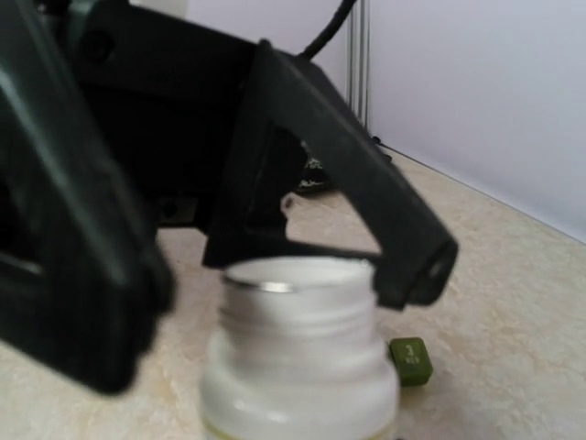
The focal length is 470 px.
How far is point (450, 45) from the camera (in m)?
0.700
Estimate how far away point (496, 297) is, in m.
0.458
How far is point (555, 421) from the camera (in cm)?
31.9
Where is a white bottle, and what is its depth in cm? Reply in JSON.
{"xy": [298, 370], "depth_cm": 6.1}
